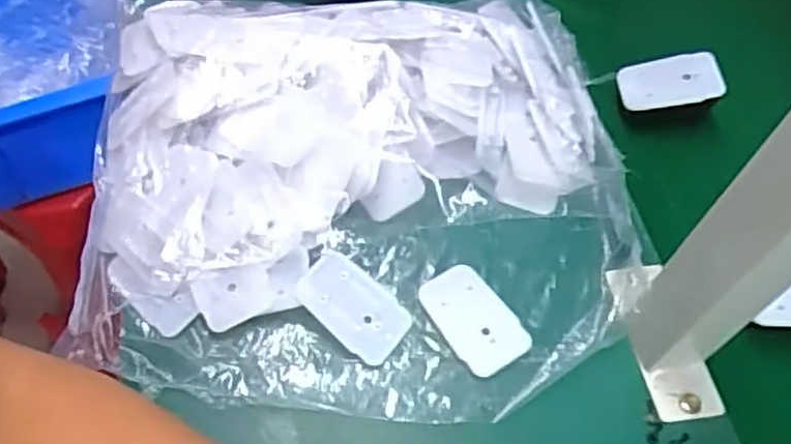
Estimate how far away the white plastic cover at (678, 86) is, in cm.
53.0
